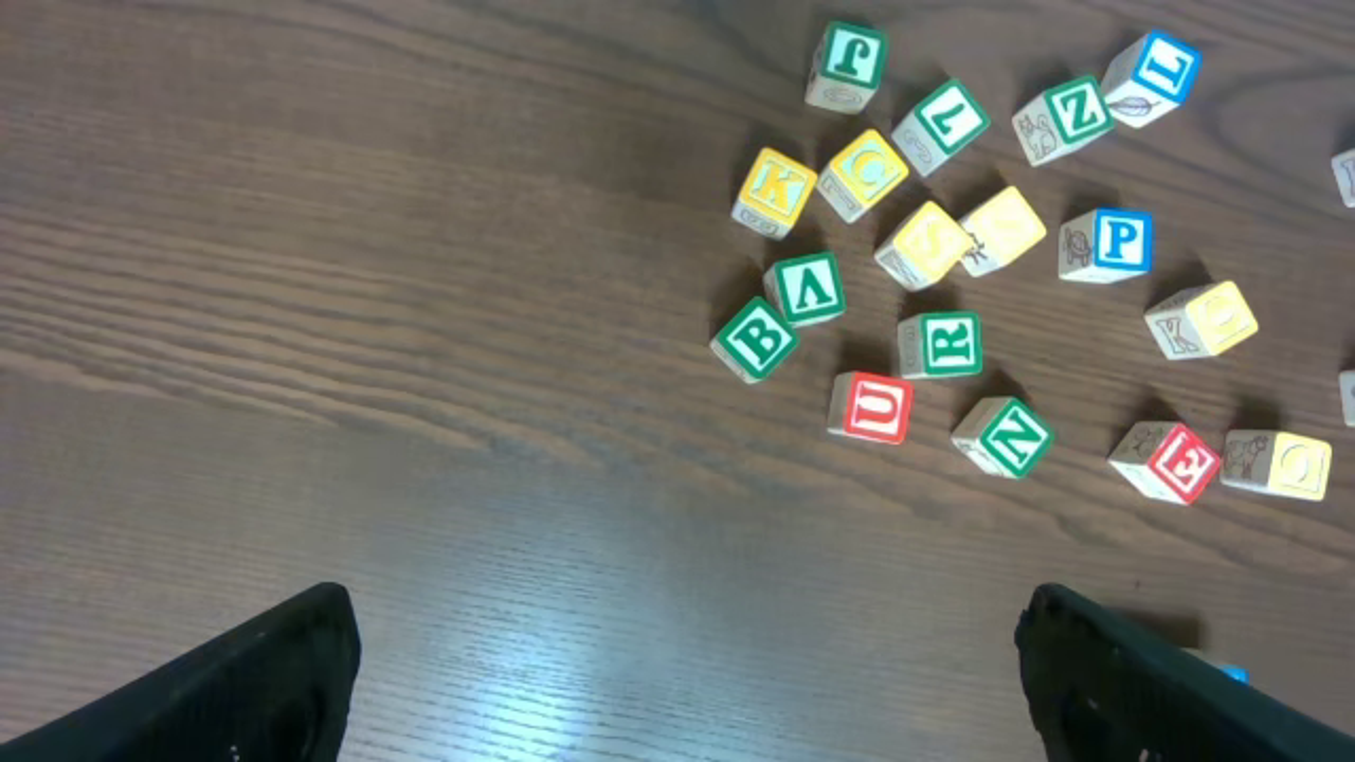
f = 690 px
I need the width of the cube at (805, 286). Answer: 3.4 centimetres
